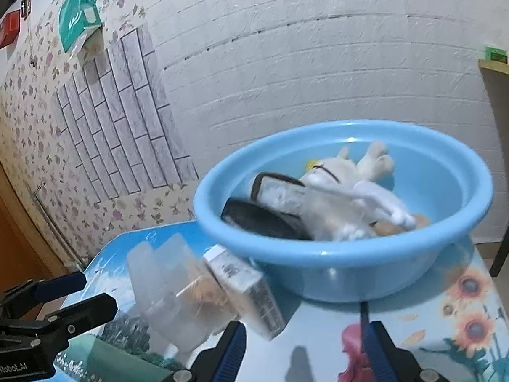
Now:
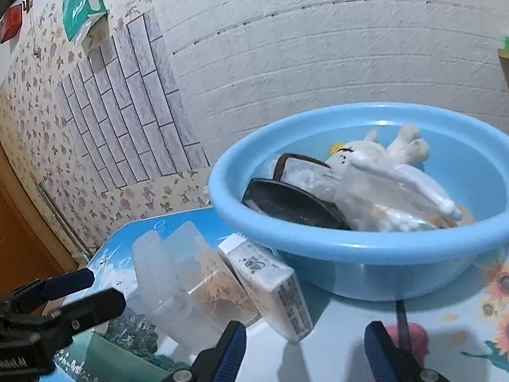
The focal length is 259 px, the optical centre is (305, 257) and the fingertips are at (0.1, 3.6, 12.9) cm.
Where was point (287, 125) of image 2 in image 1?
[266, 145]
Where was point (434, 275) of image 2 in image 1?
[392, 278]
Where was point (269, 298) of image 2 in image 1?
[243, 299]
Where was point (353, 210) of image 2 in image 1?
[313, 223]
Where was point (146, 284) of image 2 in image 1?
[139, 289]
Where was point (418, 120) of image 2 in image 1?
[388, 135]
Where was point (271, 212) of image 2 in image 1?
[244, 227]
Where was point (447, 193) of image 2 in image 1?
[405, 203]
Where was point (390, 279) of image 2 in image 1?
[351, 282]
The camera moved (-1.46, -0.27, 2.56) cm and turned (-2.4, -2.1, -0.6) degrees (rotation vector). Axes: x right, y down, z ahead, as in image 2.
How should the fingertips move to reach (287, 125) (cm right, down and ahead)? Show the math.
In image 1: (266, 145)
Lens distortion: too large to triangulate
Depth ≈ 25.2 cm
Right of the camera ≈ -1.9 cm
Down from the camera ≈ -14.2 cm
Offset = (right, down, depth) − fingertips = (-1.9, -14.2, 25.2) − (0.1, 3.6, 12.9) = (-2.0, -17.8, 12.3) cm
Between the fingers? no
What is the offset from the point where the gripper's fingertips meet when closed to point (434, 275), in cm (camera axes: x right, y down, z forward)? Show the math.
In image 1: (392, 278)
Lens distortion: too large to triangulate
Depth ≈ 14.0 cm
Right of the camera ≈ 7.6 cm
Down from the camera ≈ 1.0 cm
Offset = (right, down, depth) − fingertips = (7.6, 1.0, 14.0) − (0.1, 3.6, 12.9) = (7.5, -2.6, 1.1) cm
Between the fingers? no
